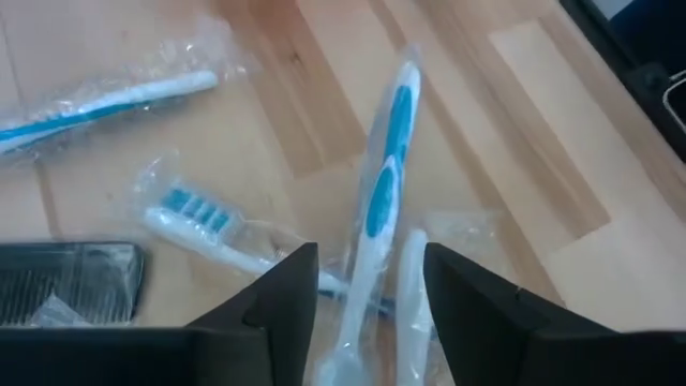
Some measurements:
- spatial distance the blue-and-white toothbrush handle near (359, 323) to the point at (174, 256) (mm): 76
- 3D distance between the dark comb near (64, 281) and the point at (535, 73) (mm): 232
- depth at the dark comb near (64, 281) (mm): 128
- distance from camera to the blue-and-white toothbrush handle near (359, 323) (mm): 121
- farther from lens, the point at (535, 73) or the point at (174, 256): point at (535, 73)
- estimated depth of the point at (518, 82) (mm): 178
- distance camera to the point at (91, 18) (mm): 166
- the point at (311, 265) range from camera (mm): 88
